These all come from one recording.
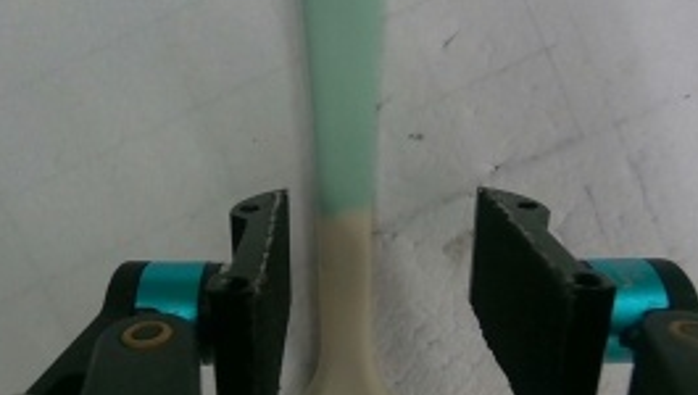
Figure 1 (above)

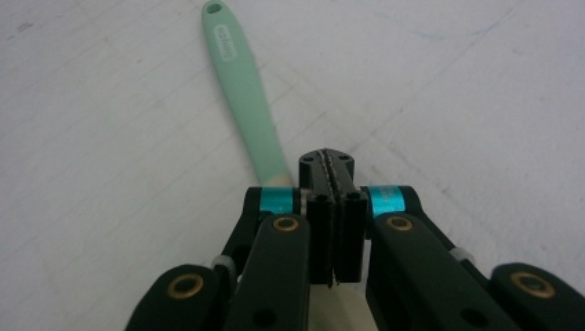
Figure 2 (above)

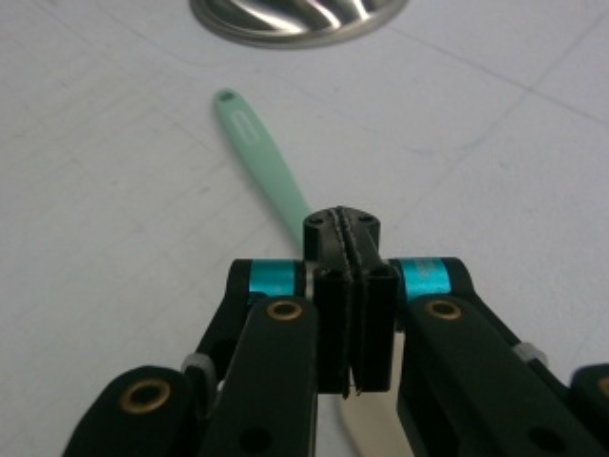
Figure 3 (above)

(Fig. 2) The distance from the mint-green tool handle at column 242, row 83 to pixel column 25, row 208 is 103 mm.
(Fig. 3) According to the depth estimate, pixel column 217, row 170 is 188 mm from the camera.
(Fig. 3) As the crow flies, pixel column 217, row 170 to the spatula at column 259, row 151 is 21 mm.
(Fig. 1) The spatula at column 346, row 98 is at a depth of 122 mm.
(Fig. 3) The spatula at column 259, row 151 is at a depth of 189 mm.
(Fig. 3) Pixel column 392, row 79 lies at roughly 216 mm from the camera.
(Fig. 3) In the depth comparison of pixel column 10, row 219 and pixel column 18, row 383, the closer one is pixel column 18, row 383.
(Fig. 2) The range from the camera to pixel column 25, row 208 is 122 mm.
